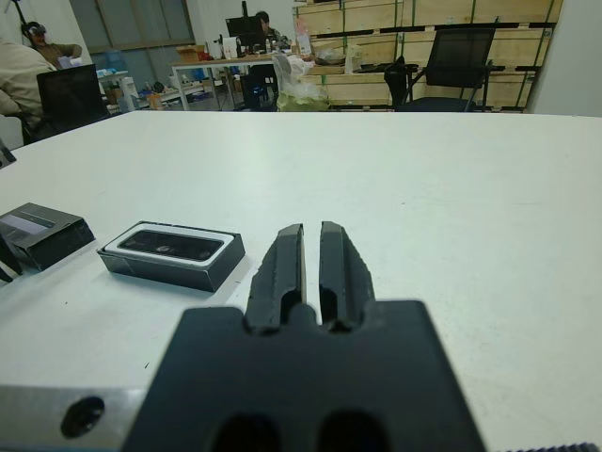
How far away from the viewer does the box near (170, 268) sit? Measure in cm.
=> roughly 20.7 cm
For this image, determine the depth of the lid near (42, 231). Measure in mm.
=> roughly 249 mm
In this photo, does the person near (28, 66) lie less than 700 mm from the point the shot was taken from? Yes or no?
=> no
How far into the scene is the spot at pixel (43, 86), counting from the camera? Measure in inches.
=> roughly 60.7 in
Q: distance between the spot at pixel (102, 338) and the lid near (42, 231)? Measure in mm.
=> roughly 146 mm
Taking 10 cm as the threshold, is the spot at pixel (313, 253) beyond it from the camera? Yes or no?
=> yes
